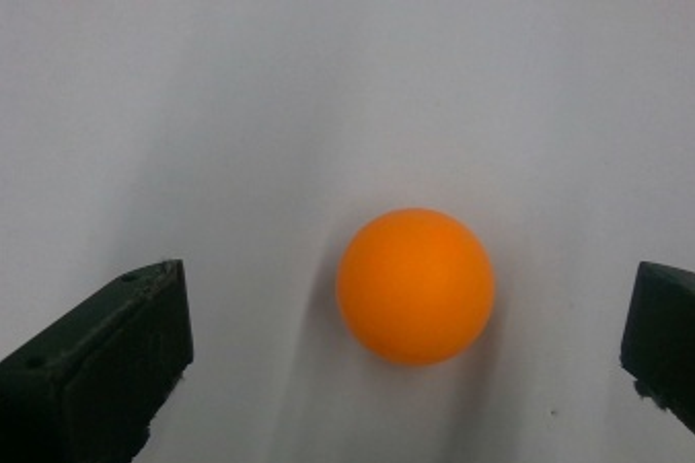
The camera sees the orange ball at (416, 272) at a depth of 10.2 cm.
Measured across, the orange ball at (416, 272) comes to 3.8 cm.
